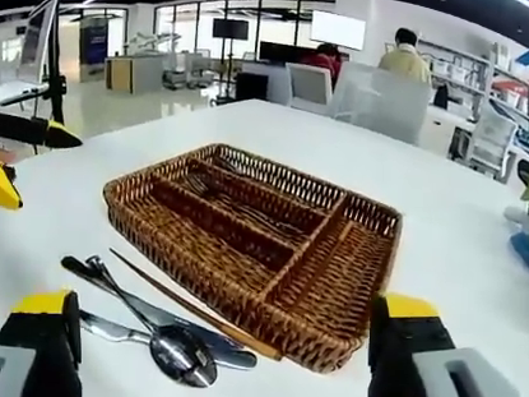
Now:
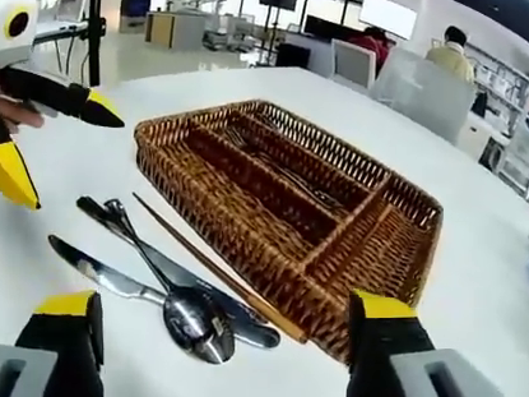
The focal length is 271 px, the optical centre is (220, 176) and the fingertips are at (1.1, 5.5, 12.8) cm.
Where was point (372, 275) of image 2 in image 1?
[338, 290]
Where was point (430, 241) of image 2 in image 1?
[390, 250]
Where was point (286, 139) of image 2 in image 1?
[242, 179]
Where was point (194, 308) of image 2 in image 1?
[176, 343]
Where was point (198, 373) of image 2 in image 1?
out of view
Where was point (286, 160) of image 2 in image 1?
[245, 198]
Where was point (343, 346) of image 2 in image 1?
[316, 357]
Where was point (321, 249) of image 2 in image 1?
[280, 277]
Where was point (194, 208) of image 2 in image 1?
[165, 256]
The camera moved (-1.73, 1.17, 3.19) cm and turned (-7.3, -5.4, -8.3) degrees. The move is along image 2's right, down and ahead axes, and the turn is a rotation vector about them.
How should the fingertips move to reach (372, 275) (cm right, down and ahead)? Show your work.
In image 1: (338, 290)
Lens distortion: too large to triangulate
Depth ≈ 23.1 cm
Right of the camera ≈ 15.6 cm
Down from the camera ≈ 10.1 cm
Offset = (right, down, depth) − fingertips = (15.6, 10.1, 23.1) − (1.1, 5.5, 12.8) = (14.5, 4.6, 10.3) cm
Is that point where the fingertips would close? no
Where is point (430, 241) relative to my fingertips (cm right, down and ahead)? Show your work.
In image 1: (390, 250)
Lens distortion: too large to triangulate
Depth ≈ 22.6 cm
Right of the camera ≈ 23.2 cm
Down from the camera ≈ 7.2 cm
Offset = (right, down, depth) − fingertips = (23.2, 7.2, 22.6) − (1.1, 5.5, 12.8) = (22.1, 1.7, 9.8) cm
Is that point where the fingertips would close? no
